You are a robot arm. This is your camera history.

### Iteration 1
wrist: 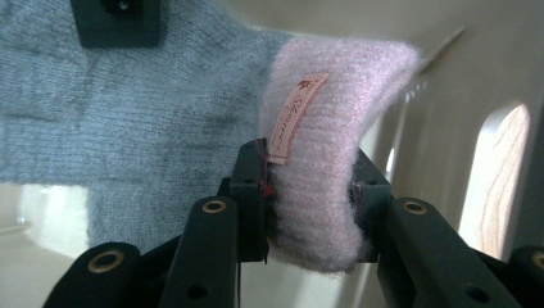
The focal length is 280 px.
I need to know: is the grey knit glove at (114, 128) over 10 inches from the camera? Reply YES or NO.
NO
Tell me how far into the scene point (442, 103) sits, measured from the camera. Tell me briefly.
Looks like 6.1 inches.
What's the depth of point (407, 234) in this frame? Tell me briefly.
Close to 2.4 inches.
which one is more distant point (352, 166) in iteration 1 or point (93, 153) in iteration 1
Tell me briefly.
I'd go with point (93, 153) in iteration 1.

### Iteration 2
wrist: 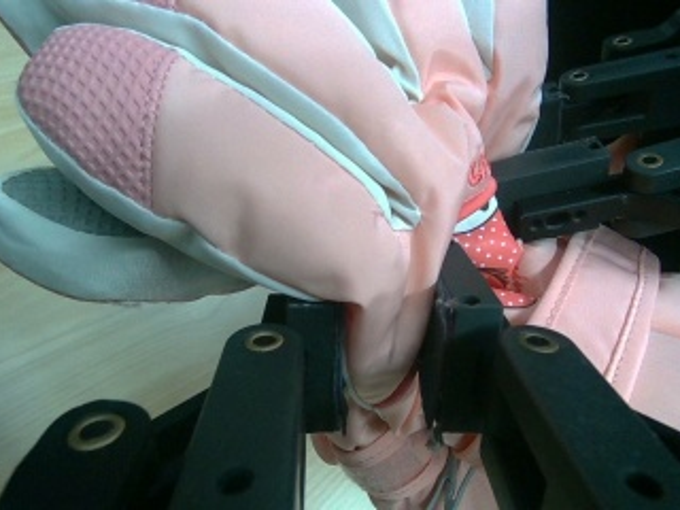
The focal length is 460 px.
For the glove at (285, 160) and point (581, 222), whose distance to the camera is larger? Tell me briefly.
I think point (581, 222).
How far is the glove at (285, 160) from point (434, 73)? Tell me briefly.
About 1.4 inches, straight-line.
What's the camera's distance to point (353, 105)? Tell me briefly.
The depth is 3.0 inches.

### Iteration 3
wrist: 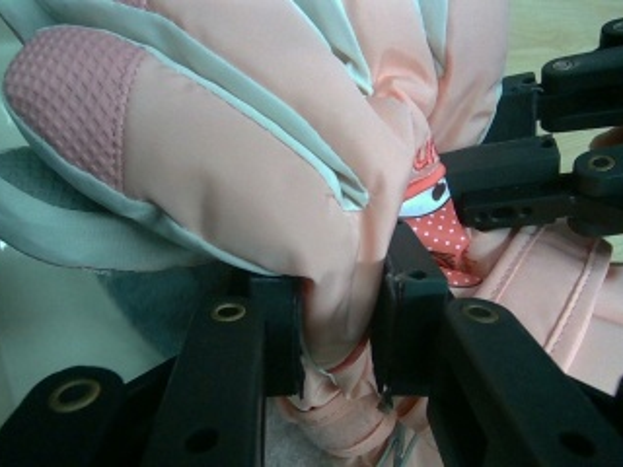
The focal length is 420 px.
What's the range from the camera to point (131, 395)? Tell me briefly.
It's roughly 2.3 inches from the lens.
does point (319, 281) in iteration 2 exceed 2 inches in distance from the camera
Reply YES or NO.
YES
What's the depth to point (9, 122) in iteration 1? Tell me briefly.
Roughly 6.5 inches from the viewpoint.
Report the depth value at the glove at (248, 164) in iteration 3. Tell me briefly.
The camera is 2.7 inches from the glove at (248, 164) in iteration 3.
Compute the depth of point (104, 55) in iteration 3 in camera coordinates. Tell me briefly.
Somewhere near 2.5 inches.
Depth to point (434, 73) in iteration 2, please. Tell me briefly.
3.4 inches or so.
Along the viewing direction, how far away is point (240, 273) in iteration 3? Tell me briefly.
3.2 inches from the camera.
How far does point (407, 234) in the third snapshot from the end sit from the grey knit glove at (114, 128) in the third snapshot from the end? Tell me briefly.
Best guess: 6.3 inches.
